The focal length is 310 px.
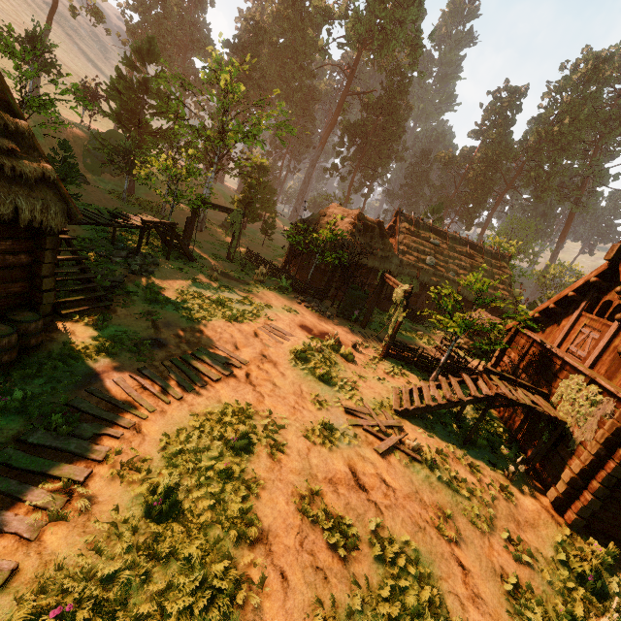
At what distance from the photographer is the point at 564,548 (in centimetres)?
802

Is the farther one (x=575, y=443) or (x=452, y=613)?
(x=575, y=443)

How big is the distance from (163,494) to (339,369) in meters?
7.92

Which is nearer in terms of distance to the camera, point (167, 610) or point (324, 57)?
point (167, 610)

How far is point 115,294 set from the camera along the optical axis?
38.0ft

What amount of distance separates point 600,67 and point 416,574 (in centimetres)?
7540

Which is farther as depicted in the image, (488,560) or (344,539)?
(488,560)

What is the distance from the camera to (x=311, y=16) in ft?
171

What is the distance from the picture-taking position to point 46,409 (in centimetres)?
625

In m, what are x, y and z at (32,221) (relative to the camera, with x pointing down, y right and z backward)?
(-2.10, -6.58, -7.35)

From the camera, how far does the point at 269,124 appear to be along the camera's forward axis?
976 inches

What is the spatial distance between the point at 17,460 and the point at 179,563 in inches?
126

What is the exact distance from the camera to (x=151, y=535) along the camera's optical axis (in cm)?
495

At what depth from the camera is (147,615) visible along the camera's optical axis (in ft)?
13.6

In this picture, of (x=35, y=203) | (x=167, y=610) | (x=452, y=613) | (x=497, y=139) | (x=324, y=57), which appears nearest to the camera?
(x=167, y=610)

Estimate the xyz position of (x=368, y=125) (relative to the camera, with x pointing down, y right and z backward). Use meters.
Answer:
(-31.64, 9.88, -53.16)

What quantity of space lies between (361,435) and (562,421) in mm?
6176

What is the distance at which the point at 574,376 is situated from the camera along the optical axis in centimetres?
1046

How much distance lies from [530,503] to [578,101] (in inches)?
2748

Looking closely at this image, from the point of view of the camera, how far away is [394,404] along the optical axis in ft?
36.0

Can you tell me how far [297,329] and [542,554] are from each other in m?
10.9

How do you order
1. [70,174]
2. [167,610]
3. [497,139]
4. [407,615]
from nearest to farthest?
1. [167,610]
2. [407,615]
3. [70,174]
4. [497,139]

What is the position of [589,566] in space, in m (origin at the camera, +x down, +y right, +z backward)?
(6.31, 6.89, -7.66)
